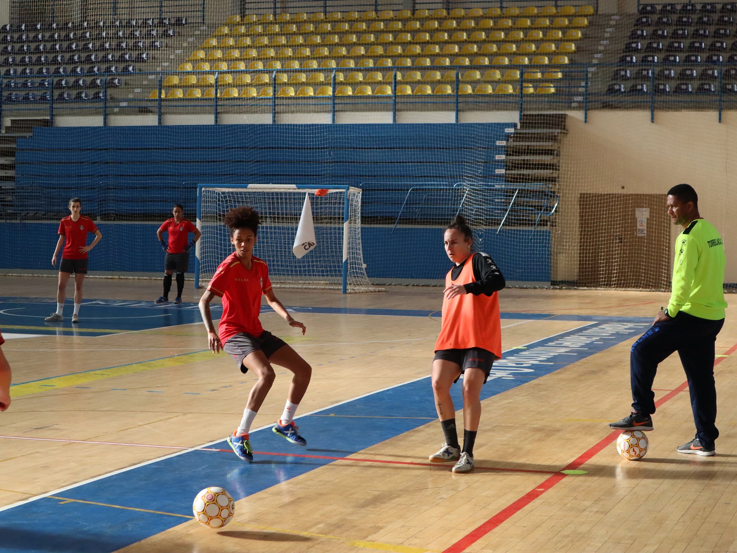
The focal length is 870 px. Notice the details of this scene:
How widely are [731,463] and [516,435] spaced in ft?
5.06

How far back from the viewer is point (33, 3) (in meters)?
31.5

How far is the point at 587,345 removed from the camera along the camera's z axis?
11.8 meters

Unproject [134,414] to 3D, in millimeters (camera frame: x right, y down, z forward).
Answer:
(-1938, 1140, 7217)

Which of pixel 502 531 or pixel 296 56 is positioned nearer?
pixel 502 531

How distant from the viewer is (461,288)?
5.46 meters

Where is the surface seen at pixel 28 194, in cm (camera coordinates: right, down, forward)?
(-1013, -245, 2608)

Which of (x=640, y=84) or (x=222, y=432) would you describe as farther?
(x=640, y=84)

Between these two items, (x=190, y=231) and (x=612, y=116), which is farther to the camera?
(x=612, y=116)

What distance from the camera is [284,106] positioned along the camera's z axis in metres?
25.3

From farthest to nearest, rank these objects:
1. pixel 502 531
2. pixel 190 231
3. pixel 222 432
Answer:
pixel 190 231 > pixel 222 432 > pixel 502 531

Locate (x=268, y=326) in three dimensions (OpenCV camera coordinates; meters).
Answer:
(-1.60, 0.80, 13.93)

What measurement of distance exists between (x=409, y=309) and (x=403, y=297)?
2.80 m

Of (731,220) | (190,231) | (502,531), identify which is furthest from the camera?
(731,220)

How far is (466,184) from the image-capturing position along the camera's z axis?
74.8 ft

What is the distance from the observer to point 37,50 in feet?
97.2

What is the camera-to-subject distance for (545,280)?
2258cm

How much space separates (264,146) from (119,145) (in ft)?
14.8

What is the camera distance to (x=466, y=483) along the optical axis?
5.25 metres

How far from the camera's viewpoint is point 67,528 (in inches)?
170

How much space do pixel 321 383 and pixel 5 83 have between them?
24319 millimetres

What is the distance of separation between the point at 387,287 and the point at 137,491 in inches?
693

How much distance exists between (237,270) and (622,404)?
381 centimetres
